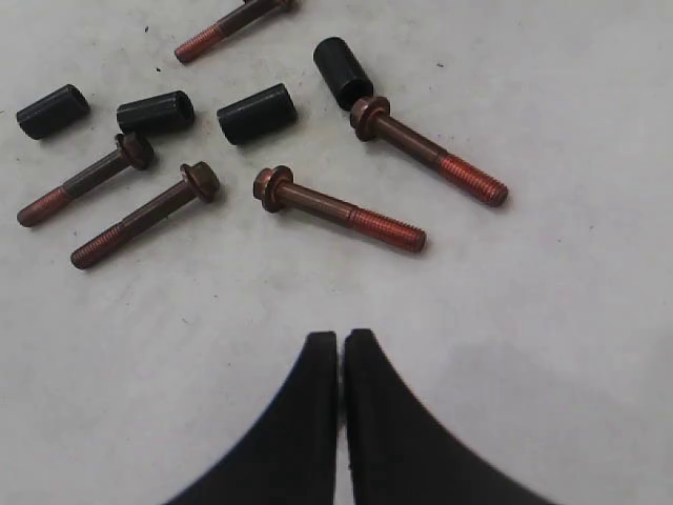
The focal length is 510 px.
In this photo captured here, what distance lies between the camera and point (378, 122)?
206 mm

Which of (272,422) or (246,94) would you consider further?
(246,94)

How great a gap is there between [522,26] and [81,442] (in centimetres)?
23.6

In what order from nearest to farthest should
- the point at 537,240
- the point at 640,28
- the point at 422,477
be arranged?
the point at 422,477 → the point at 537,240 → the point at 640,28

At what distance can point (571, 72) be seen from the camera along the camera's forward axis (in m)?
0.20

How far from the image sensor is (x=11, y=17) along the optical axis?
33.6 cm

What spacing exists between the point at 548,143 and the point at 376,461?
0.15 metres

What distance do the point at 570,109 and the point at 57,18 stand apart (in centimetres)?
30.2

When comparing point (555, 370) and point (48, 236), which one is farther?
point (48, 236)

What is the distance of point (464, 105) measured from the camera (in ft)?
0.69

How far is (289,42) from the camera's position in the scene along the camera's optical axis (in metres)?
0.26

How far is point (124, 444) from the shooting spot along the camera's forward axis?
0.580 ft

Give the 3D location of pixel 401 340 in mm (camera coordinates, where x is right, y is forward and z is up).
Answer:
(20, 170, -36)

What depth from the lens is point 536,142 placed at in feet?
0.63

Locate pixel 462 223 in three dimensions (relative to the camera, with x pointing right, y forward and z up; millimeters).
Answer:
(43, 185, 2)

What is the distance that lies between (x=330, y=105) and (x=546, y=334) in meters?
0.13

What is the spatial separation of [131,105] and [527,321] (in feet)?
0.64

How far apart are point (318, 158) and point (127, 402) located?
0.385ft

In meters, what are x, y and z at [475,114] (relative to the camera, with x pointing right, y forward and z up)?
(0.054, 0.207, 0.046)

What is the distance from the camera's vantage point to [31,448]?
0.607ft

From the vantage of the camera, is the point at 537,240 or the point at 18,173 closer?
the point at 537,240

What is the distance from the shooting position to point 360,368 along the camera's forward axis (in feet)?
0.33

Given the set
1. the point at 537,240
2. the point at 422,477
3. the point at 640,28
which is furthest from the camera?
the point at 640,28
